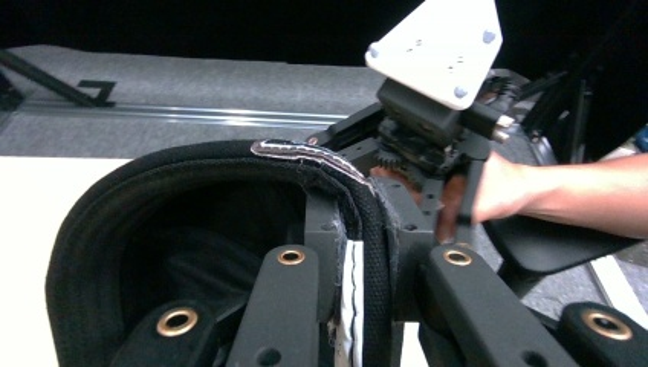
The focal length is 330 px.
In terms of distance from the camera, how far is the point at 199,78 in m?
1.42

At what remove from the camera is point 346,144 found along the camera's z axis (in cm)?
21.6

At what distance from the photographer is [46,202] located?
0.33 m

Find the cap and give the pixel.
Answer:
[153,207]

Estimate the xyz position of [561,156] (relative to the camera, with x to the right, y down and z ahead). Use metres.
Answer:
(0.979, -0.112, 1.358)

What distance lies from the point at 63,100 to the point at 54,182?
50.73 inches

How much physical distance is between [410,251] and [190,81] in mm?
1522

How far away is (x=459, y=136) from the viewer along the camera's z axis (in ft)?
0.62

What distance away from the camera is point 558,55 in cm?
126.1

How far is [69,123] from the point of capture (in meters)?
1.26

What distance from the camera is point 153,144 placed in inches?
48.44

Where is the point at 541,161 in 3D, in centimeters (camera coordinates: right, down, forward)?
(92.3, -9.6, 139.8)

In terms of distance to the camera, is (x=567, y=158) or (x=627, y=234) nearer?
(x=627, y=234)

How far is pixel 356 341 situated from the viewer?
0.08 meters

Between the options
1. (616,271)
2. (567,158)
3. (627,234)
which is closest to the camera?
(627,234)

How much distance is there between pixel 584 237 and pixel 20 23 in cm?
173.7

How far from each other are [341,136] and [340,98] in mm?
1248

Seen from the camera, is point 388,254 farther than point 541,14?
No
